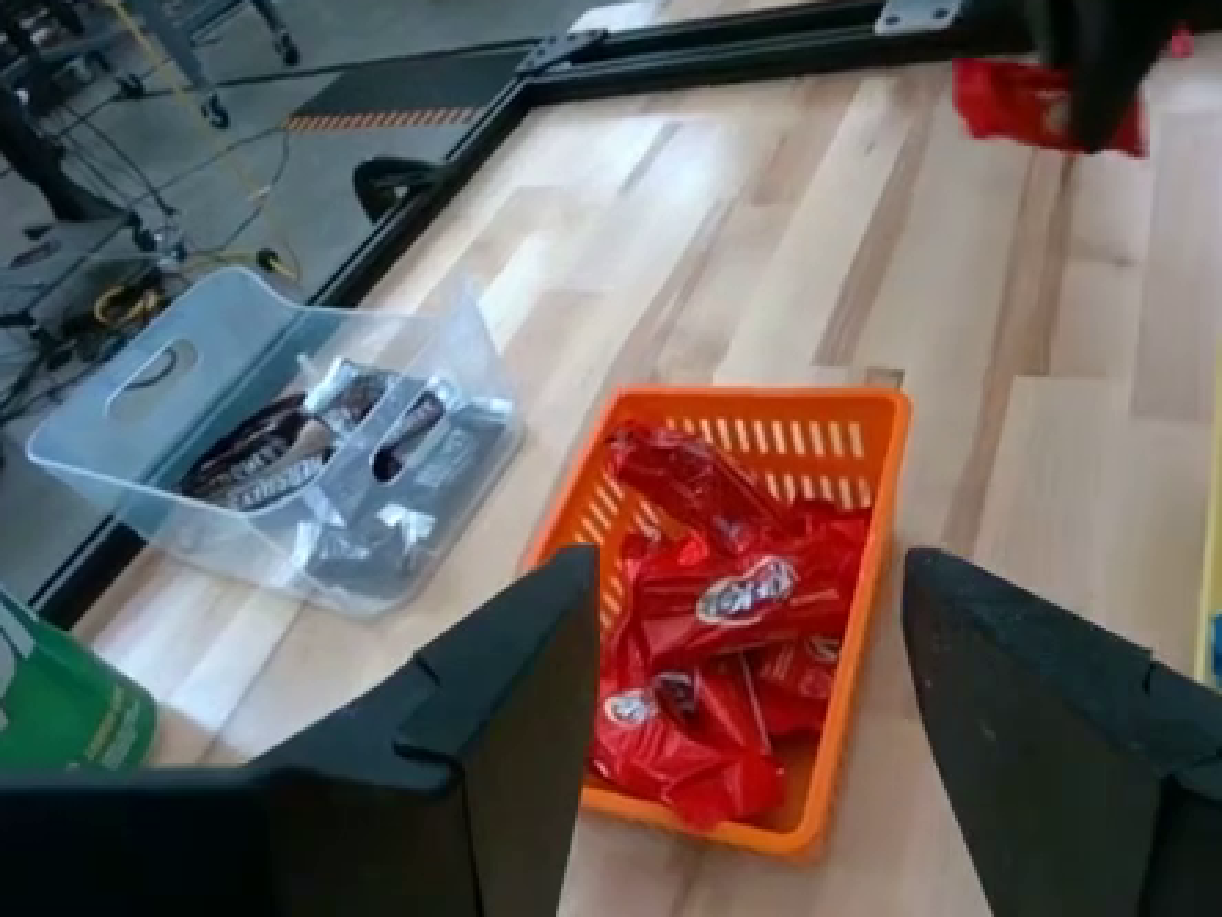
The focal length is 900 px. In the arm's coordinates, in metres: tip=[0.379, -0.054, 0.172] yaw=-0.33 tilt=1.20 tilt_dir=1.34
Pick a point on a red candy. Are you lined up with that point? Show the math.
Red candy: pixel (1030, 108)
Going straight down, the gripper lands: below the image
Offset right in the image ≈ 0.114 m
Offset up in the image ≈ 0.280 m
Image right, in the arm's axes = (cos(yaw), sin(yaw)) = (cos(-0.33), sin(-0.33)) = (0.946, -0.324)
Image up, in the arm's axes = (-sin(yaw), cos(yaw)) = (0.324, 0.946)
Move = offset right * image right + offset up * image up = 0.114 * (0.946, -0.324) + 0.280 * (0.324, 0.946) = (0.199, 0.228) m
Target = tip + move = (0.379, -0.054) + (0.199, 0.228) = (0.578, 0.174) m
Distance to move = sqrt(0.199^2 + 0.228^2) = 0.303 m
Lined up (within 0.02 m)? 0.303 >= 0.02, so no
